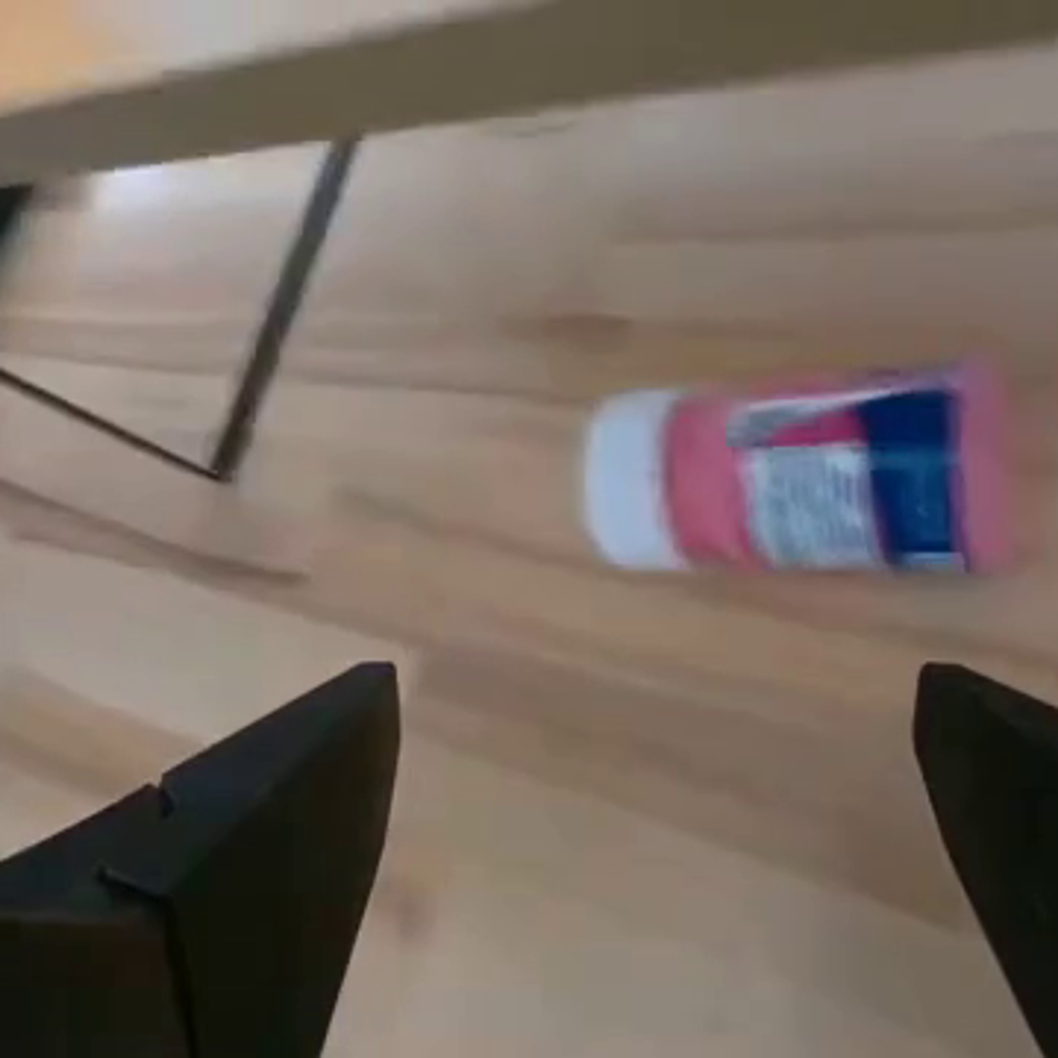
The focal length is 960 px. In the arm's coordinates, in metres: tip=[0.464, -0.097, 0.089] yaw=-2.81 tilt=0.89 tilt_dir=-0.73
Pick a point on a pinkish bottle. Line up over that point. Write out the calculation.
Pinkish bottle: at (803, 483)
Where the gripper would land: (887, 792)
Error right in the picture ≈ 0.000 m
Error up in the picture ≈ 0.052 m
Picture right, in the arm's axes = (cos(yaw), sin(yaw)) = (cos(-2.81), sin(-2.81)) = (-0.946, -0.326)
Picture up, in the arm's axes = (-sin(yaw), cos(yaw)) = (0.326, -0.946)
Move = error right * picture right + error up * picture up = 0.000 * (-0.946, -0.326) + 0.052 * (0.326, -0.946) = (0.017, -0.049) m
Goal = tip + move = (0.464, -0.097) + (0.017, -0.049) = (0.481, -0.146) m
Length of the move = sqrt(0.017^2 + (-0.049)^2) = 0.052 m
Lined up already (within 0.02 m)? 0.052 >= 0.02, so no
